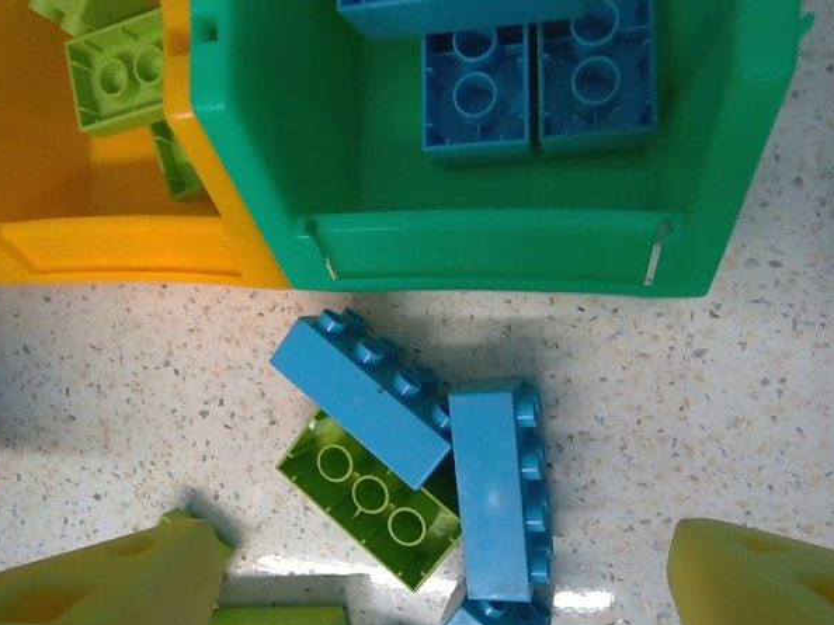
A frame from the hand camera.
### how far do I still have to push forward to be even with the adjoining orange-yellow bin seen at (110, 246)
4 inches

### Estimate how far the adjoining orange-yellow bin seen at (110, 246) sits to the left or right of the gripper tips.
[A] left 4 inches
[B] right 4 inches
A

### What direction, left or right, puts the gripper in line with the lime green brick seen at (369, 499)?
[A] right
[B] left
B

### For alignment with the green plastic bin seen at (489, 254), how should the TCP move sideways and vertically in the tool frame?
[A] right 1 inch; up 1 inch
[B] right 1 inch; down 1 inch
A

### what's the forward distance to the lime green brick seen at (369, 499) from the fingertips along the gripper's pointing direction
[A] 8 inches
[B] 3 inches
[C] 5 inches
B

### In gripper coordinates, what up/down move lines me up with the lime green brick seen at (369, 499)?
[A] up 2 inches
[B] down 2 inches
B

